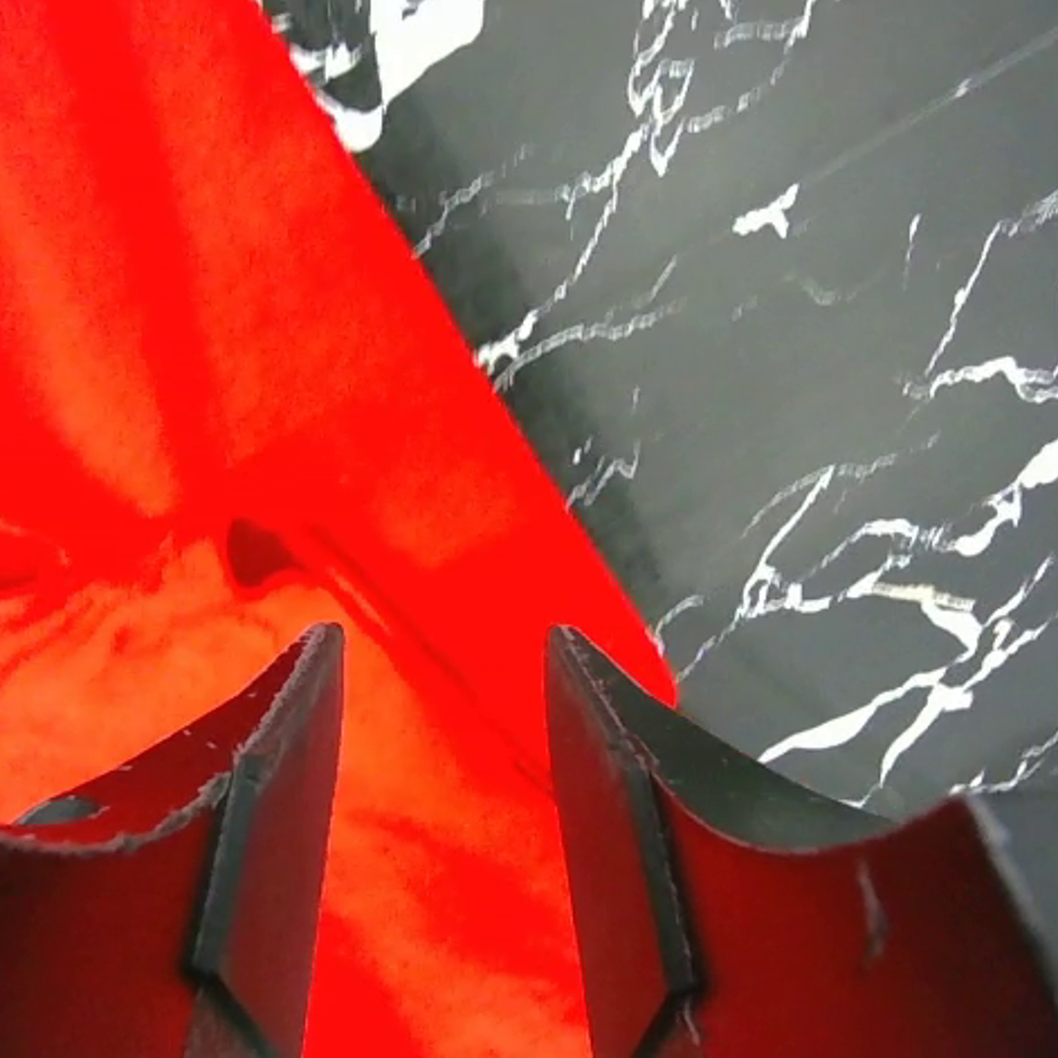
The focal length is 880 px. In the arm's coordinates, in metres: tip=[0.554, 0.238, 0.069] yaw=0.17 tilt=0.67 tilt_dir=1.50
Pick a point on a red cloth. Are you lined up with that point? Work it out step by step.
Red cloth: at (75, 306)
Spot straight below the gripper: (401, 566)
Error right in the picture ≈ -0.064 m
Error up in the picture ≈ 0.057 m
Picture right, in the arm's axes = (cos(yaw), sin(yaw)) = (cos(0.17), sin(0.17)) = (0.986, 0.169)
Picture up, in the arm's axes = (-sin(yaw), cos(yaw)) = (-0.169, 0.986)
Move = error right * picture right + error up * picture up = -0.064 * (0.986, 0.169) + 0.057 * (-0.169, 0.986) = (-0.073, 0.045) m
Target = tip + move = (0.554, 0.238) + (-0.073, 0.045) = (0.481, 0.283) m
Length of the move = sqrt((-0.073)^2 + 0.045^2) = 0.086 m
Lined up (within 0.02 m)? 0.086 >= 0.02, so no
